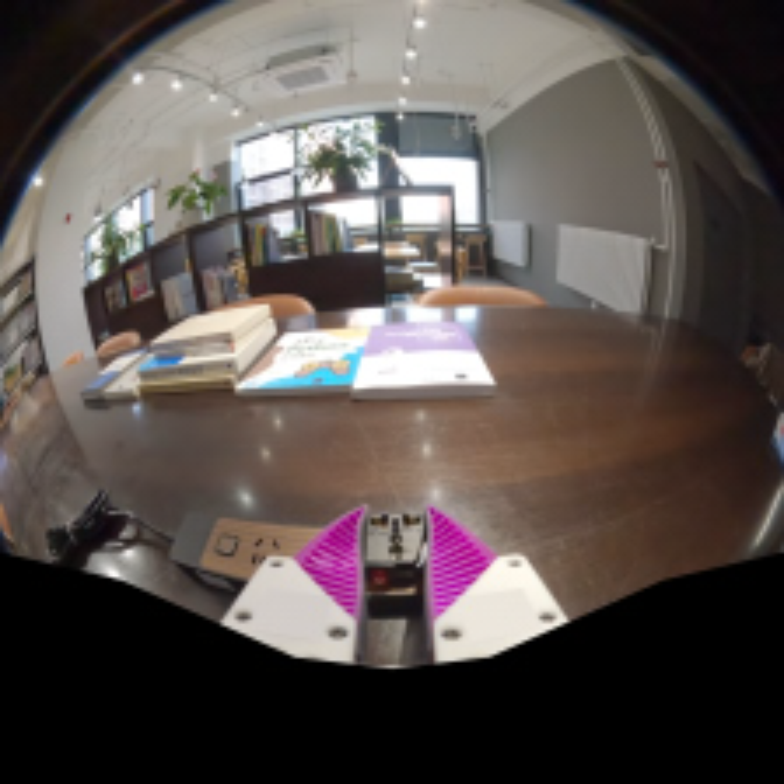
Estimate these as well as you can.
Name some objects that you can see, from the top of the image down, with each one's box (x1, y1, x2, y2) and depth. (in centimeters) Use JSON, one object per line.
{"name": "green potted plant", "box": [301, 119, 385, 192], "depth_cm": 124.7}
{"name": "green potted plant", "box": [168, 168, 228, 217], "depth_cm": 141.7}
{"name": "dark bookshelf", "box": [84, 186, 455, 346], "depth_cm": 151.4}
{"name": "white radiator", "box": [490, 220, 528, 266], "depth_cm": 411.4}
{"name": "white radiator", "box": [556, 224, 651, 315], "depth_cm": 206.3}
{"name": "orange chair", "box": [420, 287, 546, 308], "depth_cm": 84.0}
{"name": "orange chair", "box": [217, 294, 315, 318], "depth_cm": 88.8}
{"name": "stack of books", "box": [136, 304, 276, 396], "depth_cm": 46.9}
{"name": "purple book", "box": [354, 322, 494, 399], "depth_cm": 47.0}
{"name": "blue and white book", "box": [234, 329, 368, 396], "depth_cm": 49.9}
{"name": "power strip", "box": [168, 514, 318, 592], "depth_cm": 17.6}

